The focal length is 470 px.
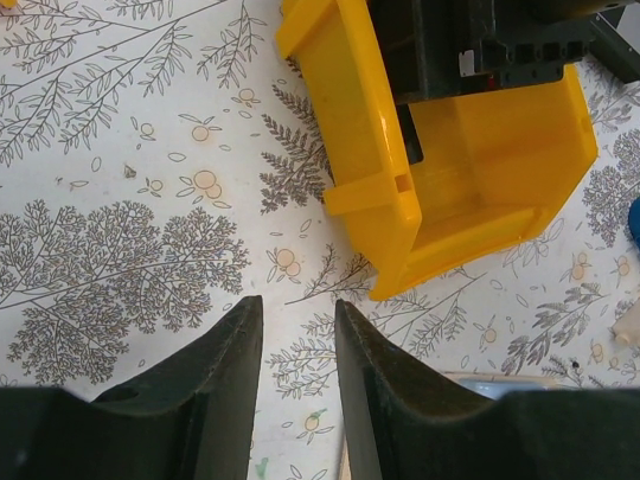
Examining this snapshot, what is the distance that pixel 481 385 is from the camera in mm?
291

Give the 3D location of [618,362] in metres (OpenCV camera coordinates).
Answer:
(0.223, 0.092, 0.350)

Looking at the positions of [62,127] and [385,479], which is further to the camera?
[62,127]

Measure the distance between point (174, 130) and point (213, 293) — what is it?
0.086 meters

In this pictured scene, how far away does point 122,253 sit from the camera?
8.85 inches

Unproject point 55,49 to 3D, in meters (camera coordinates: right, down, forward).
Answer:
(-0.126, -0.091, 0.217)

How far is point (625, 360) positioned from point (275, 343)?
0.905 feet

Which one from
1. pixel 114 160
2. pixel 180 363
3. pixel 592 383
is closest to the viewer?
pixel 180 363

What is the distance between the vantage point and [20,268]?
0.208m

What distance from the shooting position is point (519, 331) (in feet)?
1.035

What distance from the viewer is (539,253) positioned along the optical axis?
0.325 metres

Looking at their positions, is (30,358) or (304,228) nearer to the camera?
(30,358)

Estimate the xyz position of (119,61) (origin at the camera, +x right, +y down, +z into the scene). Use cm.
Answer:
(-10.0, -8.9, 22.8)

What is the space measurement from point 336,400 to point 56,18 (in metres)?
0.244

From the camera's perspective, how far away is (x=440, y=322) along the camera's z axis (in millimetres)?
292

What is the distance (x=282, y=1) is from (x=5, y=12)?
135 millimetres

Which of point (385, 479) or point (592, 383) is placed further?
point (592, 383)

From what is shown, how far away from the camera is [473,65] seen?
17.5 centimetres

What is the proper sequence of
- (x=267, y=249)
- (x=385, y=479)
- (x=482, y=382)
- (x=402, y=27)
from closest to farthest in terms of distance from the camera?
(x=385, y=479) → (x=402, y=27) → (x=267, y=249) → (x=482, y=382)

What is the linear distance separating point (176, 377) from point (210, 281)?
0.163 m

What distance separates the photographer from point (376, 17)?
0.694ft

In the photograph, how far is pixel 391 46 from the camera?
205 mm

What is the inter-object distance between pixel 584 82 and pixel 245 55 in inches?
9.99
